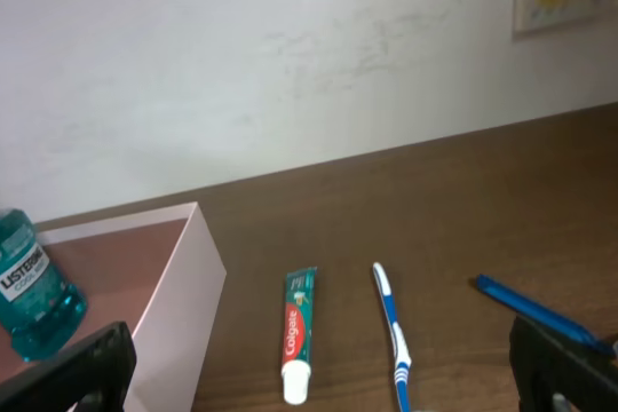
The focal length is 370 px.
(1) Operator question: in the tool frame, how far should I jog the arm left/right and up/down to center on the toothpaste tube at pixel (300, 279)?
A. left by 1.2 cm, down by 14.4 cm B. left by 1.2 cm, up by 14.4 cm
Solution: A.
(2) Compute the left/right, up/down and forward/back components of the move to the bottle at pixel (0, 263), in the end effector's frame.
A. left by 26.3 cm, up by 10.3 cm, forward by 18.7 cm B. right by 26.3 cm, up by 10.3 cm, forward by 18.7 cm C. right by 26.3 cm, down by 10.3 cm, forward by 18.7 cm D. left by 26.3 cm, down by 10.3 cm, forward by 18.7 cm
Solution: D.
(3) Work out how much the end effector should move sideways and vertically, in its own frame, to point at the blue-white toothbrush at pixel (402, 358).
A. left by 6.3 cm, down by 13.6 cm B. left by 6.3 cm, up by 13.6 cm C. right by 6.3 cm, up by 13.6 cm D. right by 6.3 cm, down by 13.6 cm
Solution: D.
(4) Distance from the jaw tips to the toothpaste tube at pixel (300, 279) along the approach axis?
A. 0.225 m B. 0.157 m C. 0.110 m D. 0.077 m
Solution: A.
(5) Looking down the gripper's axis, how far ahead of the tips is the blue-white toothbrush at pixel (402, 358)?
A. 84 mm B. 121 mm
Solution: B.
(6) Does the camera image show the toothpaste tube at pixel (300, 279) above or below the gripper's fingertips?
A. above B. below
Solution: A.
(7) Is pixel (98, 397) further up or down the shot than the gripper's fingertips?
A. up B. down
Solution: B.
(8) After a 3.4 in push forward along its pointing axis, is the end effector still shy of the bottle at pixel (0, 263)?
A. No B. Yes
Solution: B.
